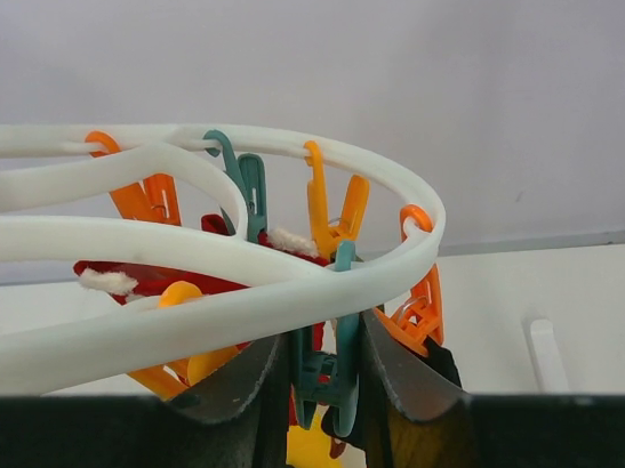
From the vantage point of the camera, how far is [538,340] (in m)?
0.56

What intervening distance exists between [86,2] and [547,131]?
1.777 ft

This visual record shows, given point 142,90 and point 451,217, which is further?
point 451,217

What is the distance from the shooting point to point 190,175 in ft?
0.56

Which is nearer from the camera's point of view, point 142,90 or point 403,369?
point 403,369

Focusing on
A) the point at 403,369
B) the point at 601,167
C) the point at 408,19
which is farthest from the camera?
the point at 601,167

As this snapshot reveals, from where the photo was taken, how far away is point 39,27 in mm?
473

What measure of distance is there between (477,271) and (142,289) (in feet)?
1.94

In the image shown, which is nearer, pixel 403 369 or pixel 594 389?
pixel 403 369

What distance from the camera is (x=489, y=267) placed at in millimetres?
665

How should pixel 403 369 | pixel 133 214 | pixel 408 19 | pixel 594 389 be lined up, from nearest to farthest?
pixel 403 369
pixel 133 214
pixel 408 19
pixel 594 389

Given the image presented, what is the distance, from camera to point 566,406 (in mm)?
32

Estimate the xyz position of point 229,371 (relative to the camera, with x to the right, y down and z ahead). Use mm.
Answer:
(-17, 28, 90)

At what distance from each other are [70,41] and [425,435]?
558 millimetres

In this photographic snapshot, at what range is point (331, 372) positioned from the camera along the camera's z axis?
0.440ft

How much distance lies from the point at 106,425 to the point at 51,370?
6.7 centimetres

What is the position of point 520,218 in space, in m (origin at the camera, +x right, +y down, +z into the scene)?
(0.320, -0.024, 0.674)

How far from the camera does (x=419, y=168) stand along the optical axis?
23.76 inches

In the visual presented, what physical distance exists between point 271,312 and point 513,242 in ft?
2.22

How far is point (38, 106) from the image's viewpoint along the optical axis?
0.54m

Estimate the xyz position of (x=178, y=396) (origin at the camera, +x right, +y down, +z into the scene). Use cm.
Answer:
(-2.3, 2.8, 7.6)

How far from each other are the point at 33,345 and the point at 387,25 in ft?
1.53

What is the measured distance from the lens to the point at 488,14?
1.497ft
